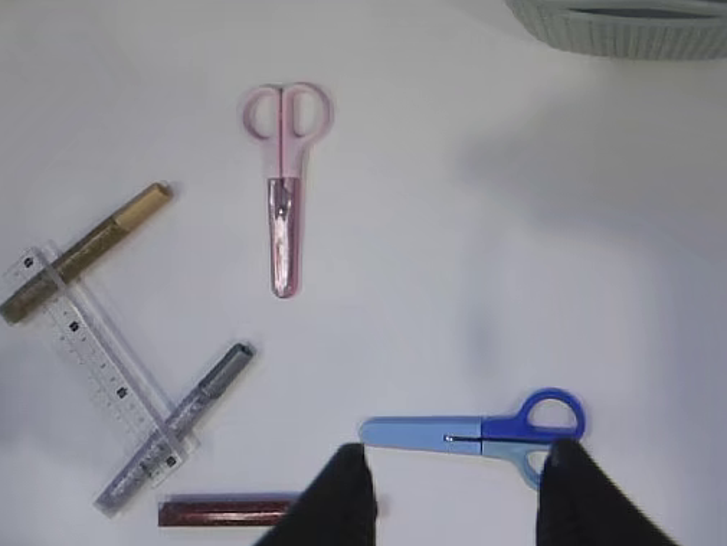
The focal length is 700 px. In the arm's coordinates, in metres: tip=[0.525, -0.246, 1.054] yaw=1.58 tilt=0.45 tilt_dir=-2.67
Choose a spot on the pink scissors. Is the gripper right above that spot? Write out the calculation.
Pink scissors: pixel (284, 183)
Spot straight below the gripper: (544, 346)
Error right in the image ≈ -0.150 m
Error up in the image ≈ 0.092 m
Image right, in the arm's axes = (cos(yaw), sin(yaw)) = (cos(1.58), sin(1.58)) = (-0.009, 1.000)
Image up, in the arm's axes = (-sin(yaw), cos(yaw)) = (-1.000, -0.009)
Move = error right · image right + error up · image up = -0.150 · (-0.009, 1.000) + 0.092 · (-1.000, -0.009) = (-0.091, -0.151) m
Goal = tip + move = (0.525, -0.246) + (-0.091, -0.151) = (0.434, -0.397) m
Distance to move = √((-0.091)² + (-0.151)²) = 0.176 m
Lined up (within 0.02 m)? 0.176 ≥ 0.02, so no
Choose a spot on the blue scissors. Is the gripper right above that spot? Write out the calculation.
Blue scissors: pixel (470, 431)
Spot straight below the gripper: (544, 346)
Error right in the image ≈ -0.039 m
Error up in the image ≈ -0.047 m
Image right, in the arm's axes = (cos(yaw), sin(yaw)) = (cos(1.58), sin(1.58)) = (-0.009, 1.000)
Image up, in the arm's axes = (-sin(yaw), cos(yaw)) = (-1.000, -0.009)
Move = error right · image right + error up · image up = -0.039 · (-0.009, 1.000) + (-0.047) · (-1.000, -0.009) = (0.047, -0.039) m
Goal = tip + move = (0.525, -0.246) + (0.047, -0.039) = (0.572, -0.285) m
Distance to move = √(0.047² + (-0.039)²) = 0.061 m
Lined up (within 0.02 m)? 0.061 ≥ 0.02, so no
